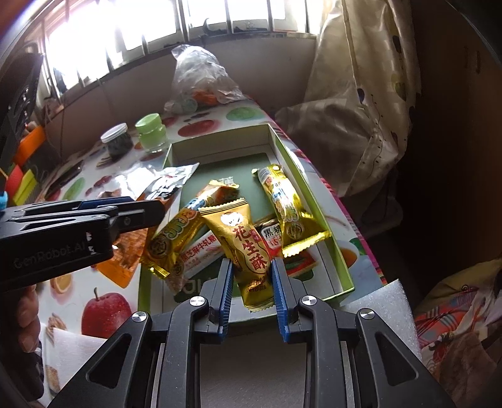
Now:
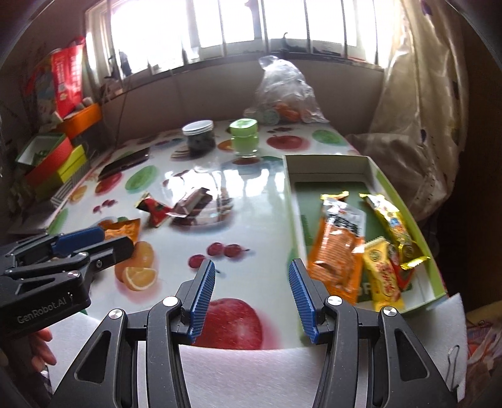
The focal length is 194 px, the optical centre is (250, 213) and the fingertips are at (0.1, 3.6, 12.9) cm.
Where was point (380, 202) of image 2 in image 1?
[268, 173]
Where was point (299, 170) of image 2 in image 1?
[195, 154]
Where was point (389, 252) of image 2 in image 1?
[266, 233]
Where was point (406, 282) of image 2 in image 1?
[294, 270]
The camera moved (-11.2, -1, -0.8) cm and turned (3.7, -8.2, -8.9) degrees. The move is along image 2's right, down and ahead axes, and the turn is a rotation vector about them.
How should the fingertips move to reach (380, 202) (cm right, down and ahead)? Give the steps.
Match in image 1: (268, 173)
Lens distortion: too large to triangulate
Depth by eye: about 20.7 cm
Right of the camera: about 16.7 cm
Down from the camera: about -1.5 cm
From the fingertips = (right, down, depth) - fingertips = (16.7, -1.5, 20.7) - (0.1, 3.6, 12.9) = (16.6, -5.1, 7.8) cm
Between the fingers? no
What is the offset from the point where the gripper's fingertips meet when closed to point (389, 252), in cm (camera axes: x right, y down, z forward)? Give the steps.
Match in image 1: (266, 233)
Lens distortion: too large to triangulate
Depth by eye: about 15.9 cm
Right of the camera: about 14.3 cm
Down from the camera: about 4.0 cm
From the fingertips = (right, down, depth) - fingertips = (14.3, 4.0, 15.9) - (0.1, 3.6, 12.9) = (14.2, 0.4, 3.0) cm
Between the fingers? no
